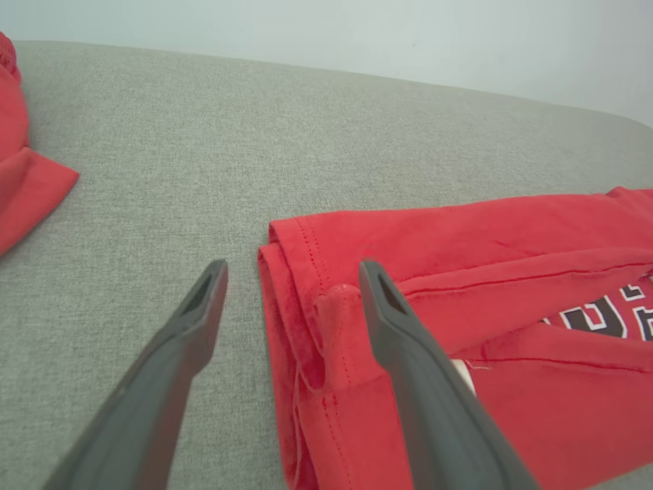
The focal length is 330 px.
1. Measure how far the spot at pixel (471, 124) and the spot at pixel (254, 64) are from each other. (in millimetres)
219 mm
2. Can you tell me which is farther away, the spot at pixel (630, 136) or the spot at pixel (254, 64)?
the spot at pixel (630, 136)
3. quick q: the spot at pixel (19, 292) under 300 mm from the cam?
yep
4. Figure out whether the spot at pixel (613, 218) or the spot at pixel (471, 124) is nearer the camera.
the spot at pixel (613, 218)
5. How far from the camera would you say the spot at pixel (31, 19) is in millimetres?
360 mm
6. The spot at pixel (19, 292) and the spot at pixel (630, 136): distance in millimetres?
656 mm
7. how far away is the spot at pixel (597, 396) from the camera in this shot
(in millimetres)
175 mm
